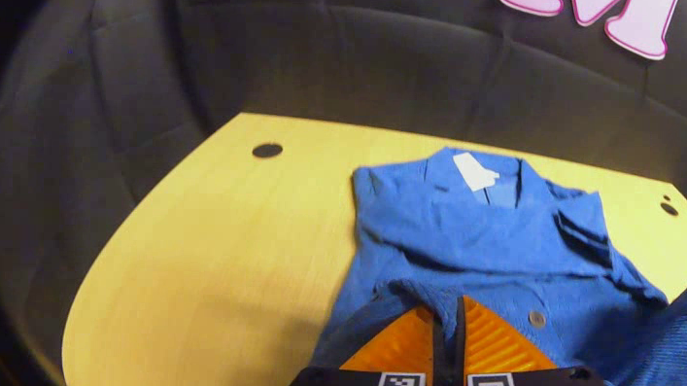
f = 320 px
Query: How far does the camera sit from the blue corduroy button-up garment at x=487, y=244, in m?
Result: The depth is 0.326 metres.
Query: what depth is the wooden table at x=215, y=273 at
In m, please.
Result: It's 0.325 metres away.
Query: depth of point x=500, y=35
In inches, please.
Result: Close to 15.7 inches.
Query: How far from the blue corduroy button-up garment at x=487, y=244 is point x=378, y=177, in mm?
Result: approx 171 millimetres
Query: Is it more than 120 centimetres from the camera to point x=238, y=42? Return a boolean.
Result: false
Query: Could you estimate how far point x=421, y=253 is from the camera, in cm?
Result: Point x=421, y=253 sits about 31.3 centimetres away.
